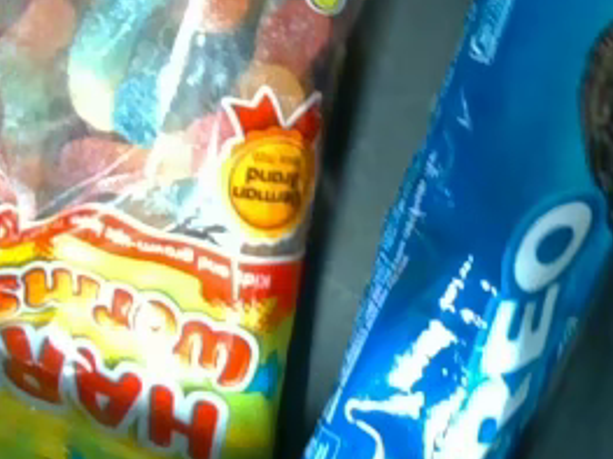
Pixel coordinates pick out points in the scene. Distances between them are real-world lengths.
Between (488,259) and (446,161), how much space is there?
0.063ft

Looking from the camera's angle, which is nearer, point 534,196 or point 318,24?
point 534,196

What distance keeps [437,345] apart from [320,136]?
0.054 metres

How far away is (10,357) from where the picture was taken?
19.1cm

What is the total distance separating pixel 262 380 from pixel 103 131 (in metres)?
0.066

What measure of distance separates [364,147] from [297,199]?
0.023 m

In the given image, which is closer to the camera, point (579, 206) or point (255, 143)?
point (579, 206)

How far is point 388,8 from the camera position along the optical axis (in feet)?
0.549

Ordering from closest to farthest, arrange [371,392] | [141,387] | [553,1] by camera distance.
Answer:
[553,1]
[371,392]
[141,387]

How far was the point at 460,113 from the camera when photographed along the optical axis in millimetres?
133

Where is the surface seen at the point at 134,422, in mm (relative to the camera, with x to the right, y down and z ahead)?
(-42, 48, 190)

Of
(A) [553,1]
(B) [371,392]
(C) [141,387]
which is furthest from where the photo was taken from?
(C) [141,387]

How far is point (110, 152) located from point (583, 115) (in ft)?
0.311

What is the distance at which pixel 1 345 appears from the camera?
189 mm

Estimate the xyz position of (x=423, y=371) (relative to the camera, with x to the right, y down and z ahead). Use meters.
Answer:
(0.022, 0.026, 0.138)

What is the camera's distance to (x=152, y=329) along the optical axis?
0.177 m

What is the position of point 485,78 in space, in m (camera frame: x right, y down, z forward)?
(0.031, -0.026, 0.129)

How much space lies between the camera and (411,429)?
5.54 inches

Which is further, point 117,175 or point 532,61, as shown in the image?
point 117,175

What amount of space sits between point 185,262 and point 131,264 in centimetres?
1.3

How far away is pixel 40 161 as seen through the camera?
0.166m

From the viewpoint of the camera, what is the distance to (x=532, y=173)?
0.126 m

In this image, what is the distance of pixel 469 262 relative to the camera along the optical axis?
0.433ft
